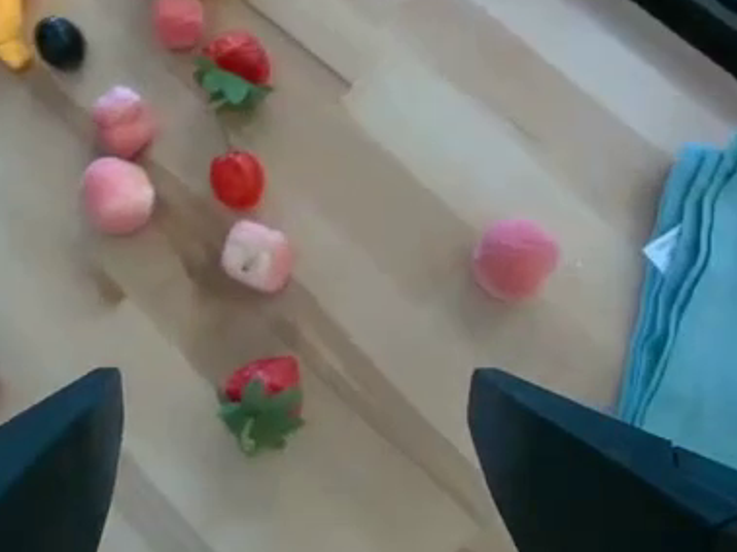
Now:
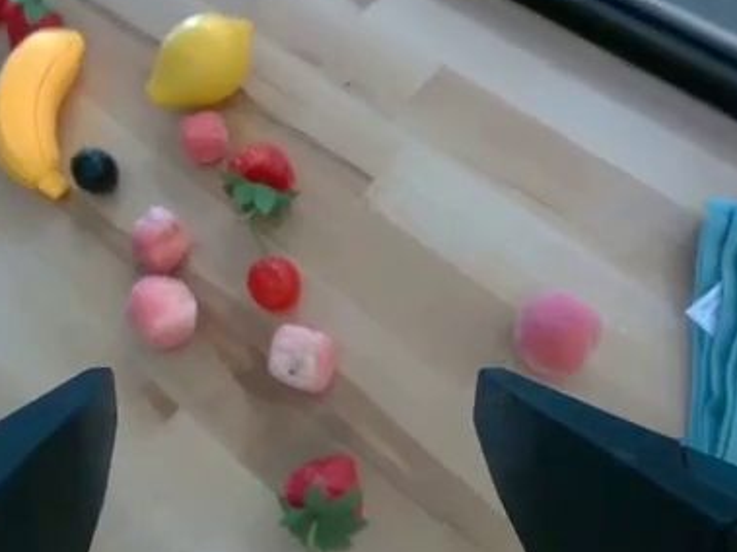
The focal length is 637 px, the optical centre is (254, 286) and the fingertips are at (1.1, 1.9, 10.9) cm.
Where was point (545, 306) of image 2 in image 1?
[507, 231]
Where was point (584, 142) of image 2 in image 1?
[568, 70]
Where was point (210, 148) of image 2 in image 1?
[185, 31]
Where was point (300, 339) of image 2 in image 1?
[257, 237]
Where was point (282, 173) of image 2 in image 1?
[257, 66]
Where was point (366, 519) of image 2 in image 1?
[303, 420]
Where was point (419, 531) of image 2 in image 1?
[353, 436]
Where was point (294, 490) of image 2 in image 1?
[234, 386]
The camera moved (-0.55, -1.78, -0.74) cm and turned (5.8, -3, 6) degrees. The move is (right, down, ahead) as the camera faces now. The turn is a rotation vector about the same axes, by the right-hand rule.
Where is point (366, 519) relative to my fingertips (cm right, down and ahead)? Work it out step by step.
Same point in image 1: (303, 420)
Lens distortion: small
Without the rotation = (303, 420) rotated by (-5.8, 3, -6) degrees = (356, 482)
Shift in y = 482 − 519 = -37 px
Pixels from centre = 482 − 286 = 196 px
Depth = (focal length × move down − pixels from centre × move ahead) / shift = (637 × (-1.78) − 196 × (-0.74)) / (-37) = (-1133.86 − (-145.04)) / (-37) = -988.82 / (-37) = 26.7 cm
Right of the camera = (x − centre x) × depth / focal length = (366 − 254) × 26.7 / 637 = 4.7 cm
Down from the camera = (y − centre y) × depth / focal length = (519 − 286) × 26.7 / 637 = 9.8 cm
Offset = (right, down, depth) − fingertips = (4.7, 9.8, 26.7) − (1.1, 1.9, 10.9) = (3.6, 7.9, 15.8) cm
If I closed now, would that point be between the fingertips? no
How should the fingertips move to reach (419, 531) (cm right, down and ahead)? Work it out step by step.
Same point in image 1: (353, 436)
Lens distortion: small
Without the rotation = (353, 436) rotated by (-5.8, 3, -6) degrees = (410, 494)
Shift in y = 494 − 531 = -37 px
Pixels from centre = 494 − 286 = 208 px
Depth = (focal length × move down − pixels from centre × move ahead) / shift = (637 × (-1.78) − 208 × (-0.74)) / (-37) = (-1133.86 − (-153.92)) / (-37) = -979.94 / (-37) = 26.5 cm
Right of the camera = (x − centre x) × depth / focal length = (419 − 254) × 26.5 / 637 = 6.9 cm
Down from the camera = (y − centre y) × depth / focal length = (531 − 286) × 26.5 / 637 = 10.2 cm
Offset = (right, down, depth) − fingertips = (6.9, 10.2, 26.5) − (1.1, 1.9, 10.9) = (5.8, 8.3, 15.6) cm
If I closed now, would that point be between the fingertips? no
